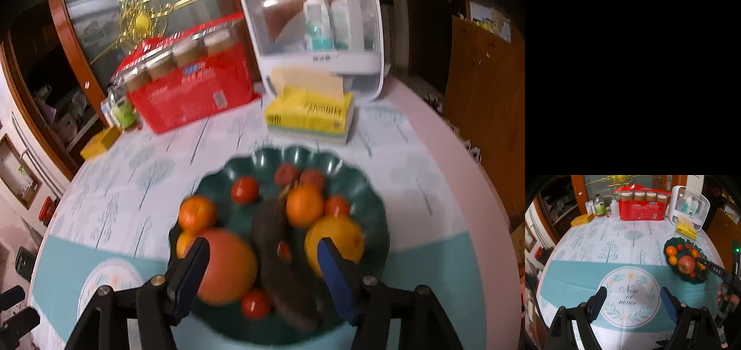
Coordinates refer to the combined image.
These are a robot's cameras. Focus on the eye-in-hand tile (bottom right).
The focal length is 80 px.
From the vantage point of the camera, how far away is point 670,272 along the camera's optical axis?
0.280 metres

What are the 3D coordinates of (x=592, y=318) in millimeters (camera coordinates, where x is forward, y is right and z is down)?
(64, -40, 51)

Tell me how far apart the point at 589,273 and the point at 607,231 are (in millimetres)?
254

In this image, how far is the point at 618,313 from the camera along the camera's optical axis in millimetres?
211

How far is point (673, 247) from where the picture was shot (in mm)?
285

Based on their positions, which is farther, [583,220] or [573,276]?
[583,220]

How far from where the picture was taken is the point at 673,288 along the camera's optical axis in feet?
0.808

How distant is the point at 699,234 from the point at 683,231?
227 mm

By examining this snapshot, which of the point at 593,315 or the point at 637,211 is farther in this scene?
the point at 637,211

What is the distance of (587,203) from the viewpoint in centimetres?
46.3

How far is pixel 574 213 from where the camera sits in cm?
112.5

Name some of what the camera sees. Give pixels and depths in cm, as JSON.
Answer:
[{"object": "plate", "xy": [668, 242], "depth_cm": 32.6}, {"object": "yellow tin", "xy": [581, 219], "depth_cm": 46.1}]

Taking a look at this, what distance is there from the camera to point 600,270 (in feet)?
0.945

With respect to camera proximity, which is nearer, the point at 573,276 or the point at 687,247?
the point at 573,276

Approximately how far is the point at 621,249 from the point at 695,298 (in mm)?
348

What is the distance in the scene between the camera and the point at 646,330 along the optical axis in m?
0.182

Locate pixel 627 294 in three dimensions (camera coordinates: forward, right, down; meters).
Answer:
(0.242, -0.016, 0.087)

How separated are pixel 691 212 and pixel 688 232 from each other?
0.532 feet
